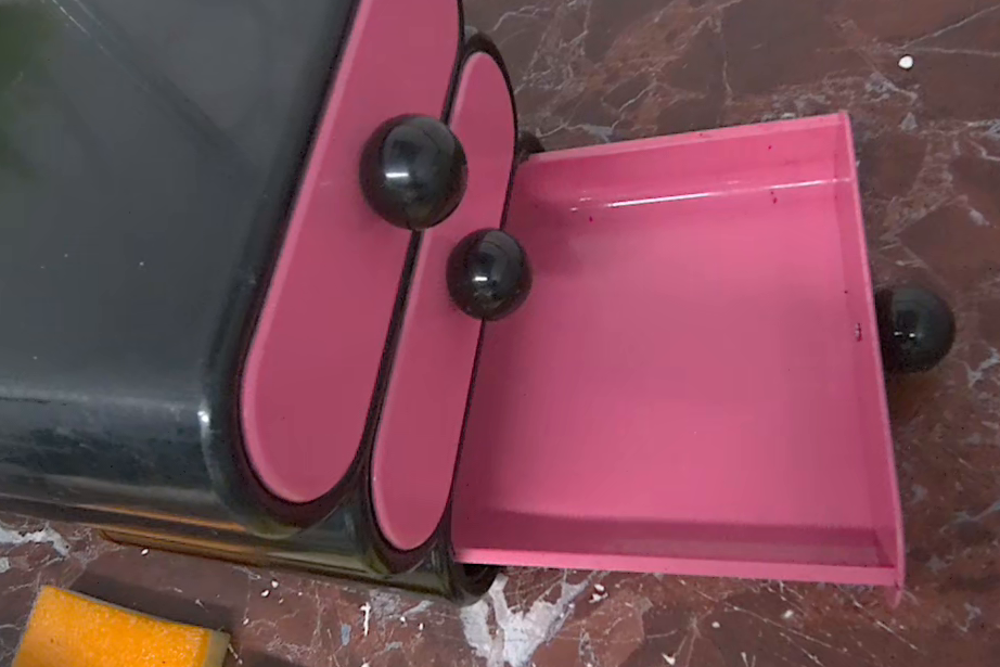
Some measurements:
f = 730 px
**Question:** need width of the black knob at pixel x=410, y=153
Roughly is fine. Don't use digits.
**Answer:** Three centimetres

**Question:** Please report the distance between the lens and the black knob at pixel x=410, y=153. Roughly is fine. Don't use digits.
**Answer:** Twenty centimetres

